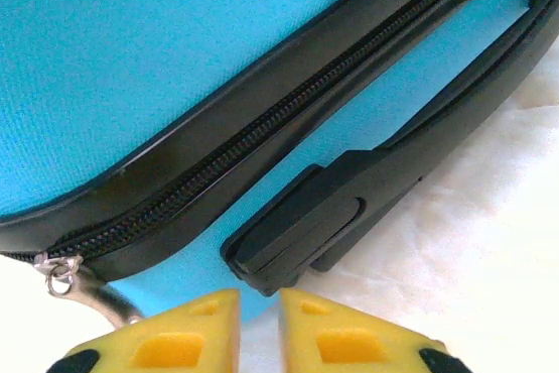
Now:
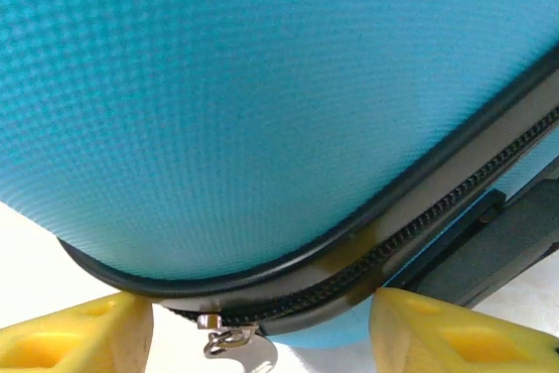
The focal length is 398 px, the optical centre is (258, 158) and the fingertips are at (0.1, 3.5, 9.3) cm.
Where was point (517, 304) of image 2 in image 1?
[379, 296]
